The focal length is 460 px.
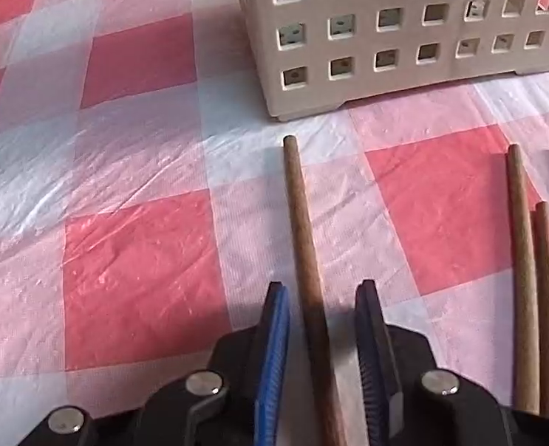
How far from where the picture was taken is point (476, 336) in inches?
4.78

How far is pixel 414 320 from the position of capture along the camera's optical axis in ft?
0.416

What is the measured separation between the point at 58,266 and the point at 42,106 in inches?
3.56

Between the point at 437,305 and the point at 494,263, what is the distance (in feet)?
0.080

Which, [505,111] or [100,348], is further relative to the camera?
[505,111]

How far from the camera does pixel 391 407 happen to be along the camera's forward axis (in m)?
0.074

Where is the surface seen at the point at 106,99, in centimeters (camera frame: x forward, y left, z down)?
(19.0, 7.7, -5.4)

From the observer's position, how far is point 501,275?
130 mm

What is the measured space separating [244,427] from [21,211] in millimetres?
138

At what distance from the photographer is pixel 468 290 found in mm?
129

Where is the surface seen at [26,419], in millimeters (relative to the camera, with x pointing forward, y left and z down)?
(121, 80, 64)

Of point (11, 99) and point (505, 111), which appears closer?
point (505, 111)

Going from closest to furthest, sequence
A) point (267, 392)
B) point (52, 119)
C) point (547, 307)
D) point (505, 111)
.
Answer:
point (267, 392), point (547, 307), point (505, 111), point (52, 119)

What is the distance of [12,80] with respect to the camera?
210mm

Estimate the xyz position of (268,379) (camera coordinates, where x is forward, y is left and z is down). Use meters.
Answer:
(0.081, 0.002, 0.029)

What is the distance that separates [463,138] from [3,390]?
188mm

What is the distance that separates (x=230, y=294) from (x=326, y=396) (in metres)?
0.042

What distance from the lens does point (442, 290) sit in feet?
0.427

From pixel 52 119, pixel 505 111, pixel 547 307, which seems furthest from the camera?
pixel 52 119

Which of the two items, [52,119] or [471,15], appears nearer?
[471,15]

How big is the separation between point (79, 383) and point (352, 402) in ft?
0.269

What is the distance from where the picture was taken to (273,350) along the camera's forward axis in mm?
90

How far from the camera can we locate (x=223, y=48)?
199 mm
